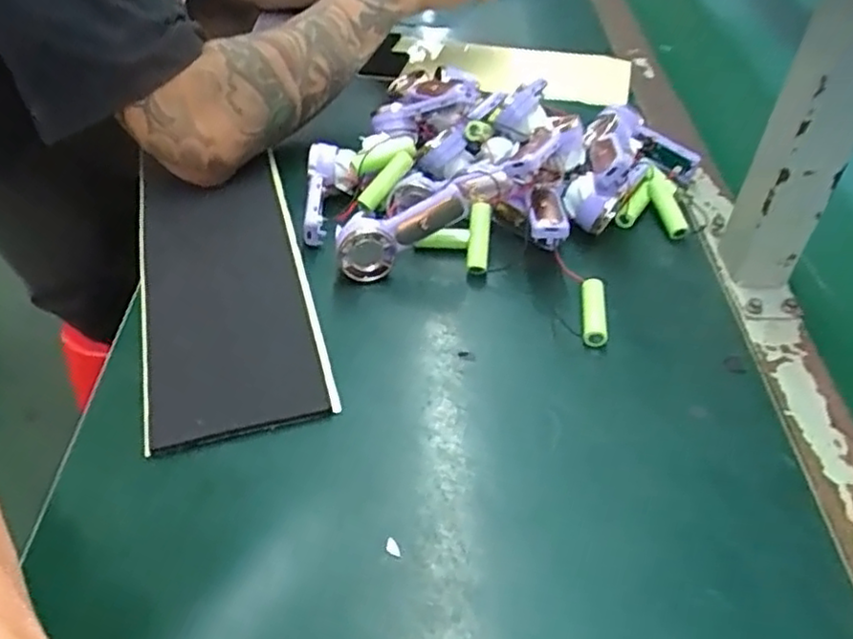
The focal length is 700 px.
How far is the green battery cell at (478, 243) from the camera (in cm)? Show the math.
Endpoints: (481, 202), (476, 274)
Physical size ≈ 5.0 cm
Apparent size = √((481 - 476)² + (274 - 202)²) = 72 px
Depth = focal length · physical size / apparent size = 700 · 5.0 / 72 = 48.6 cm
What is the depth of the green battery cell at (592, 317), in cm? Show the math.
Endpoints: (593, 278), (595, 348)
Physical size ≈ 4.5 cm
Apparent size = √((595 - 593)² + (348 - 278)²) = 70 px
Depth = focal length · physical size / apparent size = 700 · 4.5 / 70 = 45.0 cm
